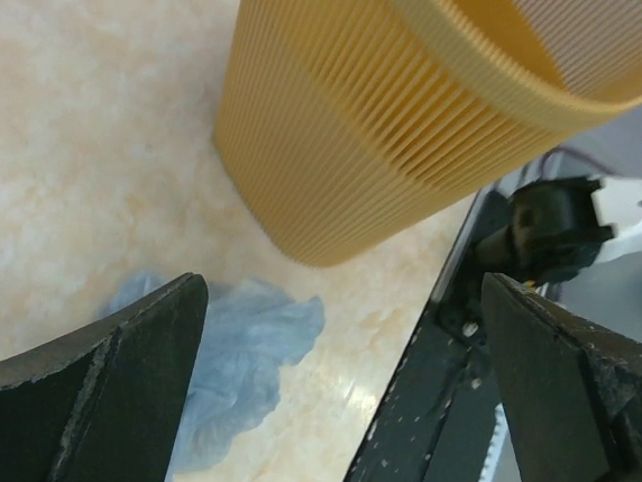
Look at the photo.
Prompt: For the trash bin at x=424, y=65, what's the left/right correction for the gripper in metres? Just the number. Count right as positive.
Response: 0.037

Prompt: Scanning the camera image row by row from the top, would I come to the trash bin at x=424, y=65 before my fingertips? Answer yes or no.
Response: yes

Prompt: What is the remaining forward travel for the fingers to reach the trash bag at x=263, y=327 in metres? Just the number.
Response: 0.075

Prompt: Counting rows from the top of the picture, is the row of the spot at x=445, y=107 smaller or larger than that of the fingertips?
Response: smaller

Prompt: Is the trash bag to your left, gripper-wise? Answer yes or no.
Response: yes

